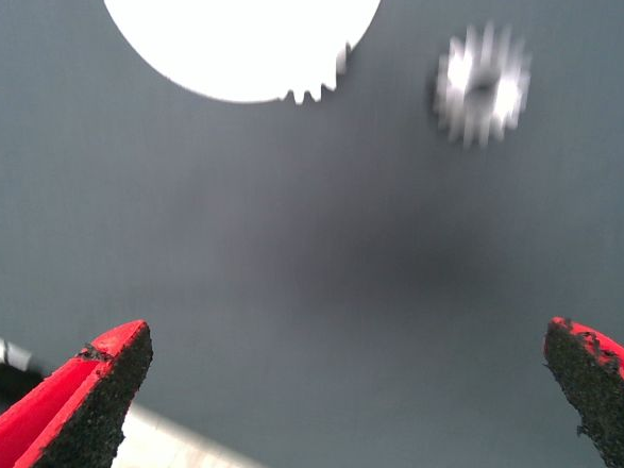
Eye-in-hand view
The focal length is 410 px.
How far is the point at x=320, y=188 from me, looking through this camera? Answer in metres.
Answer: About 0.208 metres
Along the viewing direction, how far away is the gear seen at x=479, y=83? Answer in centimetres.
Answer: About 18.9 centimetres
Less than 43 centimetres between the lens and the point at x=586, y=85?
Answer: Yes
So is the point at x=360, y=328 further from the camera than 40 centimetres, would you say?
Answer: No
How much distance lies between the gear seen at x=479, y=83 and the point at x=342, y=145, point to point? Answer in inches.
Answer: About 2.8 inches
